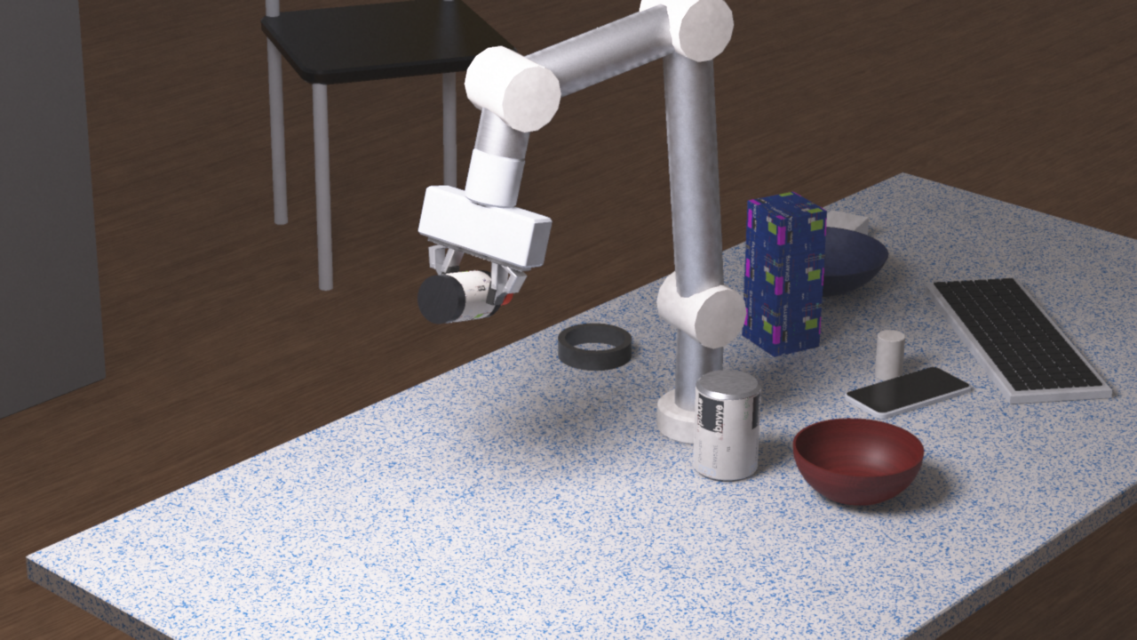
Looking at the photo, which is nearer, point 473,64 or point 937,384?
point 473,64

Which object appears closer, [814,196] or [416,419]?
[416,419]

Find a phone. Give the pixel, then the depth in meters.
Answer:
(907,392), 2.951 meters

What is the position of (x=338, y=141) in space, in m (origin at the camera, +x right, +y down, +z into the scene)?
(-0.538, -0.417, 5.647)

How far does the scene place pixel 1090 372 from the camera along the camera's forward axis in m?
2.988

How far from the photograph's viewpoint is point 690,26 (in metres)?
2.608

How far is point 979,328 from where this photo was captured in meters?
3.109

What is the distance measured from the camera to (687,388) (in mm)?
2824

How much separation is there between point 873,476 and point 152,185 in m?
3.043

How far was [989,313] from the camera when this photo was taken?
3155mm

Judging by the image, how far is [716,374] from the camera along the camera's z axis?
275.1cm

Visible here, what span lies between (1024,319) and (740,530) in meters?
0.679

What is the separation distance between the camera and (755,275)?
10.046 ft

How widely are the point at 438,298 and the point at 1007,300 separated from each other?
0.952m

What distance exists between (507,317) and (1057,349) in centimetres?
182.4

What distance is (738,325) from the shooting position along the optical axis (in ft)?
9.173

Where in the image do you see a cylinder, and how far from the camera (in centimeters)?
[889, 355], 298.4 centimeters

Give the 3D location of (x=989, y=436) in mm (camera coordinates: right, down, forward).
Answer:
(499, 139, 2860)

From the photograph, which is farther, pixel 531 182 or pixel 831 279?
pixel 531 182
